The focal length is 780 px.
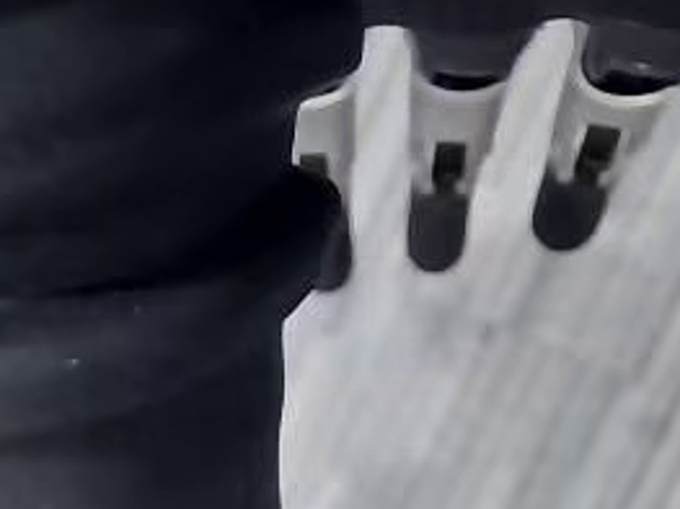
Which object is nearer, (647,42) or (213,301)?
(213,301)

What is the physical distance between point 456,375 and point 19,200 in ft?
1.827

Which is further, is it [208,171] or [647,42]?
[647,42]

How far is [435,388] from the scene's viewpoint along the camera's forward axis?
592 millimetres

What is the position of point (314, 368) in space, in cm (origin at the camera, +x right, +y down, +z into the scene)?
(-2.2, 9.5, 64.0)

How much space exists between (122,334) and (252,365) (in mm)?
14

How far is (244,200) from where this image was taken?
6.0cm

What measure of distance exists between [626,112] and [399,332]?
0.461 metres

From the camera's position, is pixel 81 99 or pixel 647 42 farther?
pixel 647 42

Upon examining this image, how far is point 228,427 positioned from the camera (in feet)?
0.220

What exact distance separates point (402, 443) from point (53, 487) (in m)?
0.552

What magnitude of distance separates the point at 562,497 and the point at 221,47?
1.778ft

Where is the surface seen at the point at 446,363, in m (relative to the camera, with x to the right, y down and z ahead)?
(0.081, 0.084, 0.594)

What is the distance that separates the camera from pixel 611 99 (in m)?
0.155

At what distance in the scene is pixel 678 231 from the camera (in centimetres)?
54.6

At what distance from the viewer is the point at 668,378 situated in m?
0.524

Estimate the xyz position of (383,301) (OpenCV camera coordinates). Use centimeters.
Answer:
(3.5, 3.8, 62.8)

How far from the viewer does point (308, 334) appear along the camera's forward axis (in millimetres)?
650

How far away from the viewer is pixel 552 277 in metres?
0.575

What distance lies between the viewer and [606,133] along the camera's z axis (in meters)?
0.175

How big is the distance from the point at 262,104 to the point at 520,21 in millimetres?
66
